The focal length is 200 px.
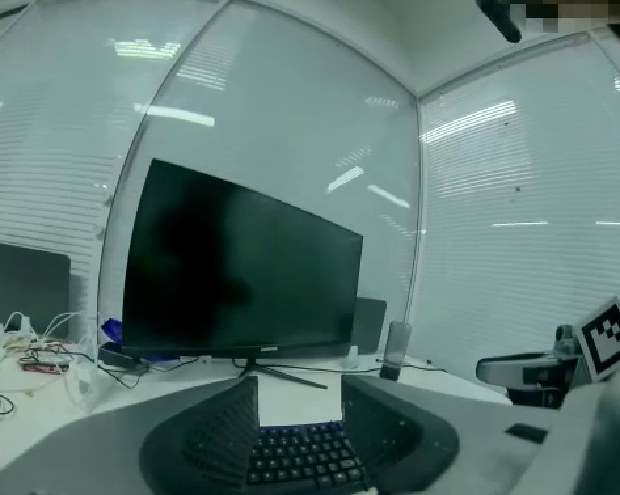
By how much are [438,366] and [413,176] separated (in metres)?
0.986

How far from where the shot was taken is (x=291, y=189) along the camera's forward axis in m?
0.695

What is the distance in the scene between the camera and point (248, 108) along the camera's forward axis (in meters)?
0.641

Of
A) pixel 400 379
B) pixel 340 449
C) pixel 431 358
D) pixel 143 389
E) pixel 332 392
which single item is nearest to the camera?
pixel 340 449

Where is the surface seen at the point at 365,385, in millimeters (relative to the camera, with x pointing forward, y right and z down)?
(72, 25, 60)

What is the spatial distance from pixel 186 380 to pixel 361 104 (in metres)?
1.299

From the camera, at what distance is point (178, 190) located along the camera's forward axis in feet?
1.099

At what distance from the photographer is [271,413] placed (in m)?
0.317

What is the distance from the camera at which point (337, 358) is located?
26.53 inches

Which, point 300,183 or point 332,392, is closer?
point 332,392

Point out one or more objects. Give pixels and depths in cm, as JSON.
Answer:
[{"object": "keyboard", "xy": [302, 456], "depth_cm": 19.0}]

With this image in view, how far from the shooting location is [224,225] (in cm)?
38.8

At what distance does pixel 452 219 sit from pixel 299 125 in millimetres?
811

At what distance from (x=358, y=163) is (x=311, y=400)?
896mm

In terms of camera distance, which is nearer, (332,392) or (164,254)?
(164,254)

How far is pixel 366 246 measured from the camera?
2.750ft

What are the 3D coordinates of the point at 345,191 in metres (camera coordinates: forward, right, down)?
(0.805, 0.143, -0.228)

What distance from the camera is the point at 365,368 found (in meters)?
0.613
